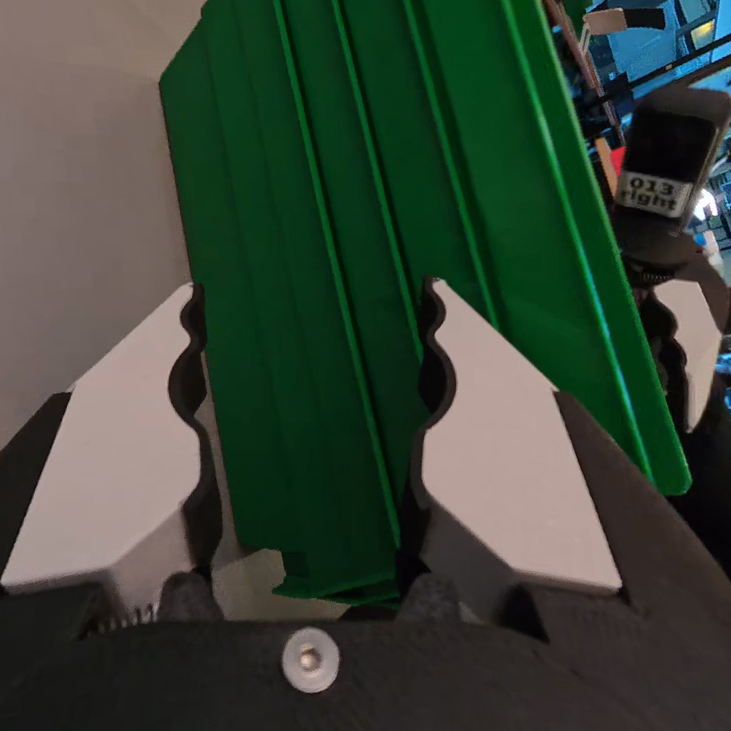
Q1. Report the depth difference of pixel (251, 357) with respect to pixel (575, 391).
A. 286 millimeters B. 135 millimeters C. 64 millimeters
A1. C

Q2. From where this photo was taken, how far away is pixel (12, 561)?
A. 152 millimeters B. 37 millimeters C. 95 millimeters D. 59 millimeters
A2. D

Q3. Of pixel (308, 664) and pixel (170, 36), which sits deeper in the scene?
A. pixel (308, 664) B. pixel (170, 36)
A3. B

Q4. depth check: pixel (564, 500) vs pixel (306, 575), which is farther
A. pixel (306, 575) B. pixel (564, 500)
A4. A

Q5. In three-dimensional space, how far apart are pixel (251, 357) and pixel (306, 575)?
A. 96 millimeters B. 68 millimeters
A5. A

